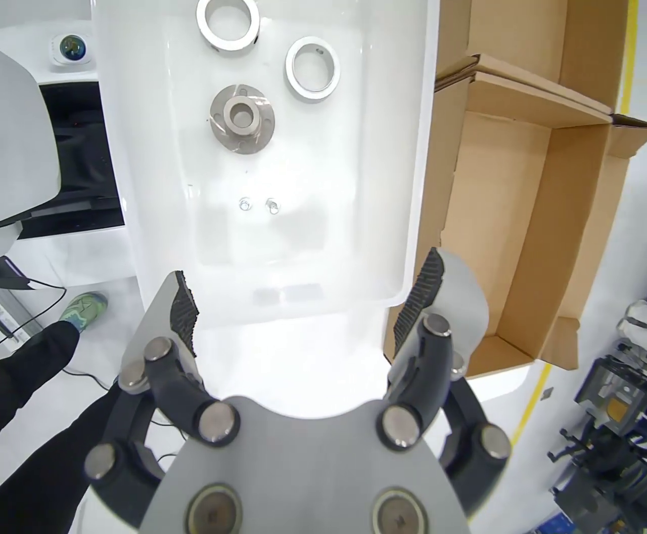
the flanged hub depth estimate:
7.9 inches
lens-to-pixel (250, 189) distance:
9.4 inches
larger camera distance pixel (422, 392) or pixel (418, 253):
pixel (418, 253)
